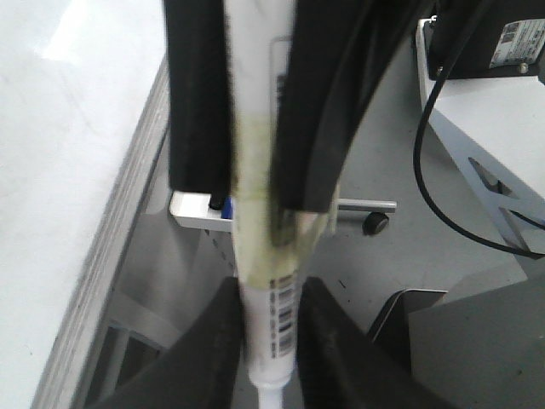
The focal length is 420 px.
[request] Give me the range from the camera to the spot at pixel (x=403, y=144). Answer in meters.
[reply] 1.295
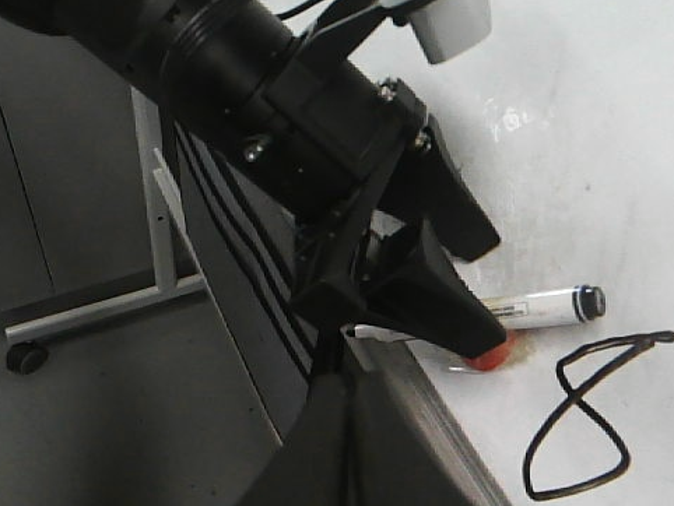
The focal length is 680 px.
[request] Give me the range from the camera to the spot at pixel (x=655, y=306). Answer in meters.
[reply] 0.279
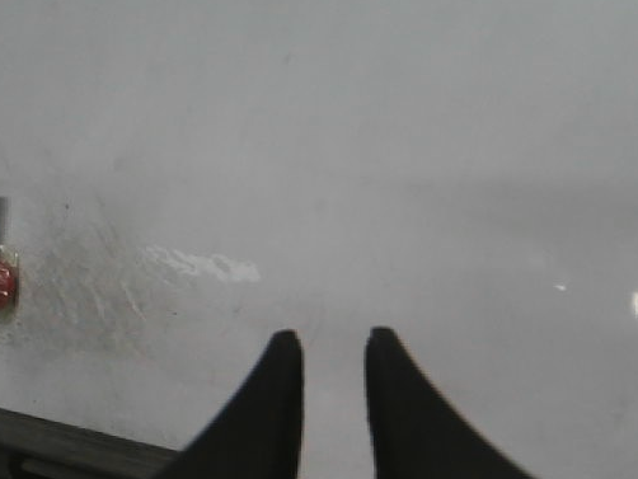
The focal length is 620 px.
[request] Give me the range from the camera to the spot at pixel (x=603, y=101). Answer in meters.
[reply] 0.250
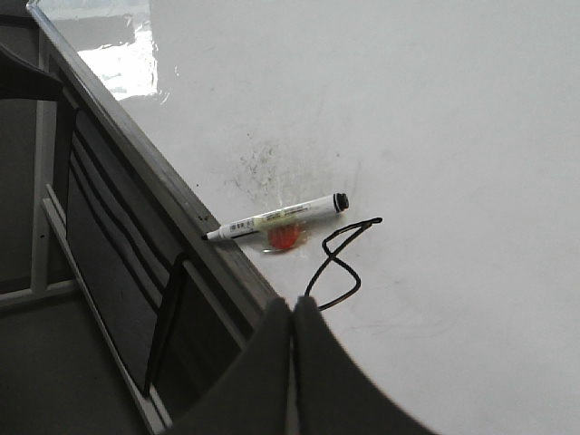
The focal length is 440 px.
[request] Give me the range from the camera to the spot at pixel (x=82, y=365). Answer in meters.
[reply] 1.180
